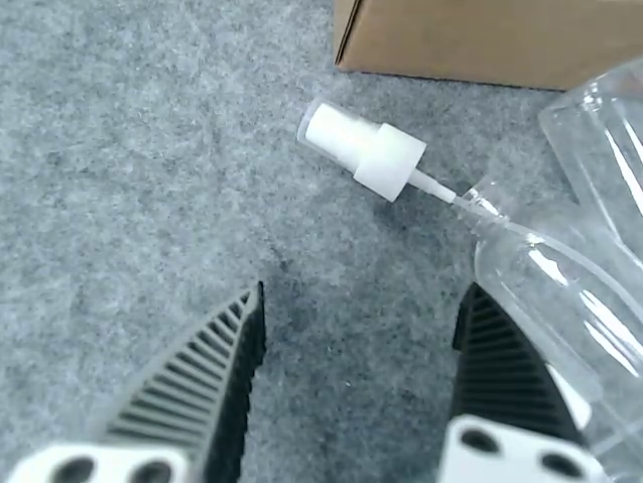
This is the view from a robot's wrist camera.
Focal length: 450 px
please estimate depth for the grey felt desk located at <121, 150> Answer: The depth is 14.8 centimetres.
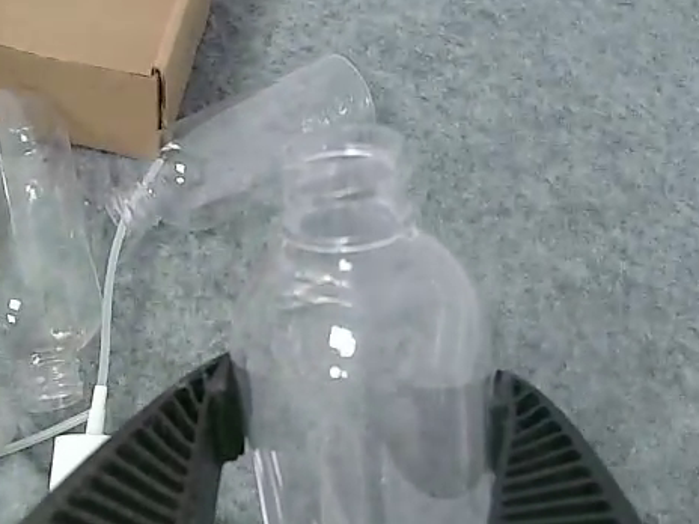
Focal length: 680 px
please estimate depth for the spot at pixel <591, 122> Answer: The depth is 35.1 centimetres.
